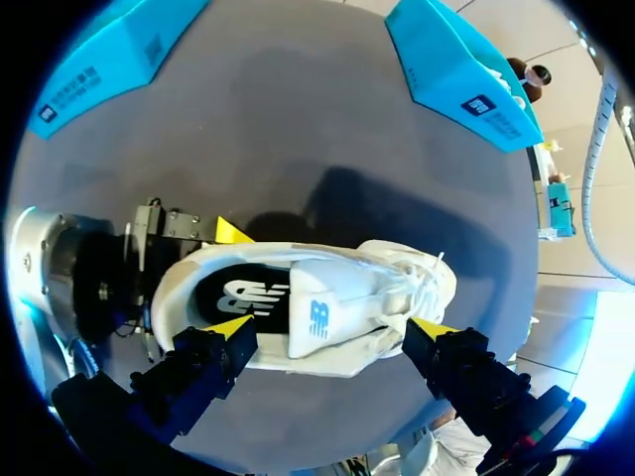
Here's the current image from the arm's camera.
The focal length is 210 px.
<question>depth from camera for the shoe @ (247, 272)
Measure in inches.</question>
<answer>The camera is 6.2 in from the shoe @ (247, 272).</answer>
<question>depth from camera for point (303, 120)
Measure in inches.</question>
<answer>The camera is 8.3 in from point (303, 120).</answer>
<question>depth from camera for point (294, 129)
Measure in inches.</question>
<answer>The camera is 8.2 in from point (294, 129).</answer>
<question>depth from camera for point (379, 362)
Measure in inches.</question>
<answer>The camera is 9.7 in from point (379, 362).</answer>
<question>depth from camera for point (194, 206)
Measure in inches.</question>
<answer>The camera is 6.9 in from point (194, 206).</answer>
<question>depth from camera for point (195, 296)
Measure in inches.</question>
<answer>The camera is 5.4 in from point (195, 296).</answer>
